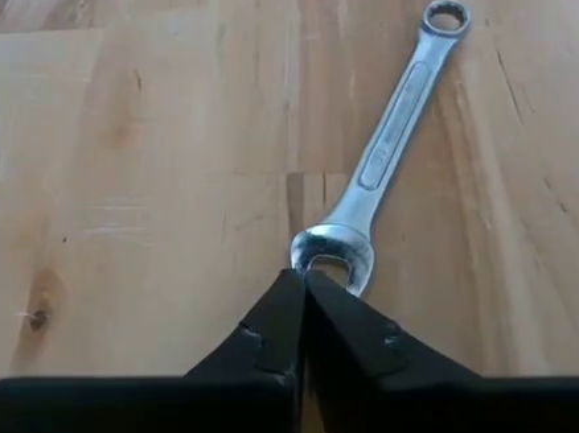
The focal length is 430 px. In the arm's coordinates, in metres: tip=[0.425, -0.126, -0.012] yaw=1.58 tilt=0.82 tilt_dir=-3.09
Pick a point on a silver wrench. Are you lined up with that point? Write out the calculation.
Silver wrench: at (337, 239)
Going straight down, the gripper lands at: (305, 298)
Gap right in the image ~ 0.009 m
Gap up in the image ~ 0.016 m
Image right, in the arm's axes = (cos(yaw), sin(yaw)) = (cos(1.58), sin(1.58)) = (-0.009, 1.000)
Image up, in the arm's axes = (-sin(yaw), cos(yaw)) = (-1.000, -0.009)
Move = gap right * image right + gap up * image up = 0.009 * (-0.009, 1.000) + 0.016 * (-1.000, -0.009) = (-0.016, 0.009) m
Goal = tip + move = (0.425, -0.126) + (-0.016, 0.009) = (0.409, -0.117) m
Length of the move = sqrt((-0.016)**2 + 0.009**2) = 0.018 m
Lined up (within 0.02 m)? 0.018 < 0.02, so yes
